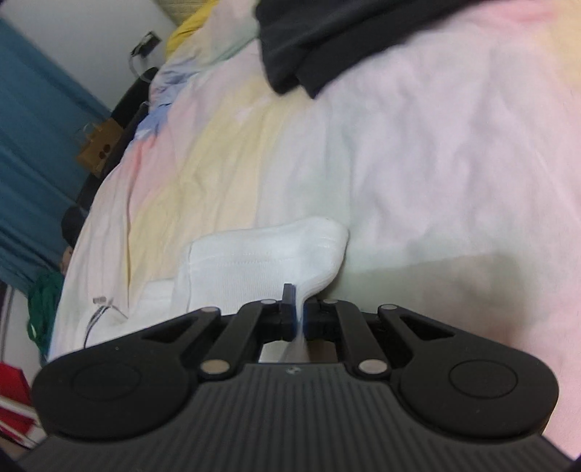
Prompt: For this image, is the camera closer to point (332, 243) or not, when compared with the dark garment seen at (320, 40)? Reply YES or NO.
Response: YES

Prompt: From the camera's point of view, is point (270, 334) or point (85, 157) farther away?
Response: point (85, 157)

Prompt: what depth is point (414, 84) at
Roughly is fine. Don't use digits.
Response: eighteen centimetres

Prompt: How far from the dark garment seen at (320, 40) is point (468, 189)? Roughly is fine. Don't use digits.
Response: twenty-two centimetres

